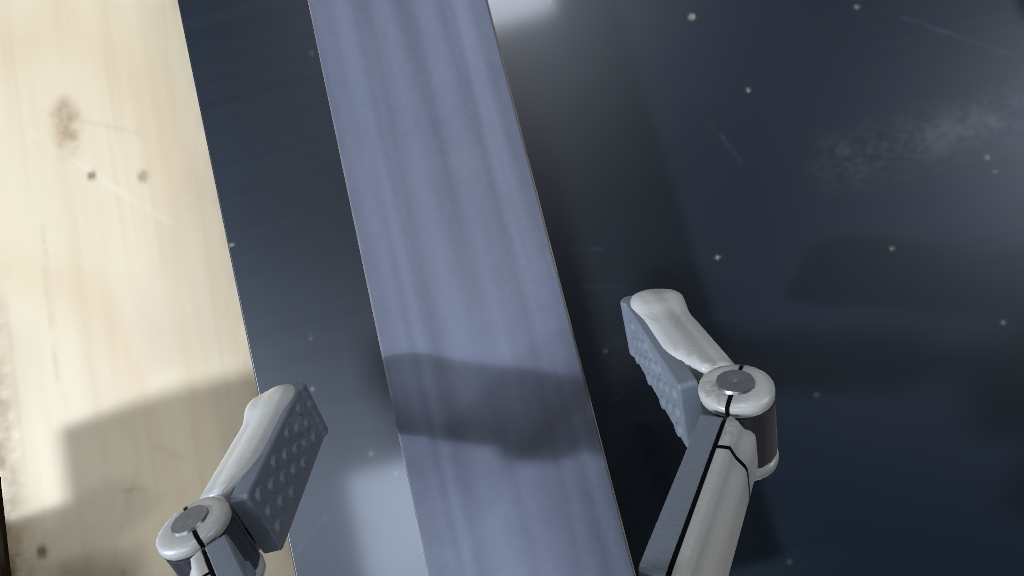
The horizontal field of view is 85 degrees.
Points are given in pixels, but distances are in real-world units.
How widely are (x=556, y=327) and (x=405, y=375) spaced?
4.1cm

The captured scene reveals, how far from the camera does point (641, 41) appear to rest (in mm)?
182

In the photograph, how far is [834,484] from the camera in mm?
161

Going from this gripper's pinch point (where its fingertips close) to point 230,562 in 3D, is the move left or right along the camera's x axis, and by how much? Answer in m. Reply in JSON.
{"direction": "left", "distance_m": 0.034}

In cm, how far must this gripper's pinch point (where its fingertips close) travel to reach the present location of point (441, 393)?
1.9

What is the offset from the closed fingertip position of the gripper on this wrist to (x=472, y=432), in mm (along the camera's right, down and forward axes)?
(0, 15, 14)

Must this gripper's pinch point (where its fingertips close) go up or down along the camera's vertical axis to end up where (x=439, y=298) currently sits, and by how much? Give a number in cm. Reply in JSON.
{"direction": "up", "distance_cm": 1.8}

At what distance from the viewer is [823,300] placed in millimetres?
167

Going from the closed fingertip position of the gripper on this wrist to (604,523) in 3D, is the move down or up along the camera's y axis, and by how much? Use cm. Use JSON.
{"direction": "down", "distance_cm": 3.6}

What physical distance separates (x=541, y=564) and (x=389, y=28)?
148mm

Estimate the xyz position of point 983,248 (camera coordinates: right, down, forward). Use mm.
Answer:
(140, -12, 166)

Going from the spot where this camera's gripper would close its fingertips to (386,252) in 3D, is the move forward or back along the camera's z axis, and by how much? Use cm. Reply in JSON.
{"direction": "forward", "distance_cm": 2.1}

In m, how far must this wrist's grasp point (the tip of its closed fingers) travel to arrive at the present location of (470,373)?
0.015

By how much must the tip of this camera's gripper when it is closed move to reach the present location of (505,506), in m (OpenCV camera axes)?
(0.008, 0.033, 0.011)

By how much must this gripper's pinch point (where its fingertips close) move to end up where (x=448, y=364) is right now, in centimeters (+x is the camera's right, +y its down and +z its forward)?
(-0.7, -0.1, 1.6)

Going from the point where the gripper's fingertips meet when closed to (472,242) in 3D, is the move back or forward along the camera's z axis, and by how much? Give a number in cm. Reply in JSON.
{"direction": "forward", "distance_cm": 2.0}

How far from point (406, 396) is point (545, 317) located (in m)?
0.041

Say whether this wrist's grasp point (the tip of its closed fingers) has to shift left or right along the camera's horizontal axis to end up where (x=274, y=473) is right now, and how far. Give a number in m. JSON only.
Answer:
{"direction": "left", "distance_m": 0.037}

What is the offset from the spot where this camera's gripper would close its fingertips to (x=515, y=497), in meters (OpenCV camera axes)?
(0.011, 0.031, 0.011)

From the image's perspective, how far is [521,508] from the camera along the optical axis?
0.138 meters
